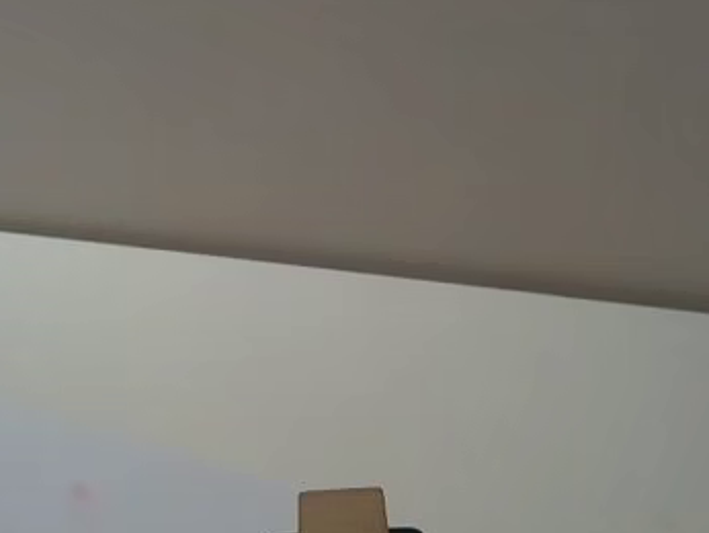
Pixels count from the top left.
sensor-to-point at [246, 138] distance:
14.5 inches.
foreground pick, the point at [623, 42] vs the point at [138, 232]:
The point at [623, 42].
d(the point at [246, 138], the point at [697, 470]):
9.1 inches.
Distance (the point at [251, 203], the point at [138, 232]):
2.4 inches.
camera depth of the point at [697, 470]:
10.9 inches.
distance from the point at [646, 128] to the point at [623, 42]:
1.4 inches.
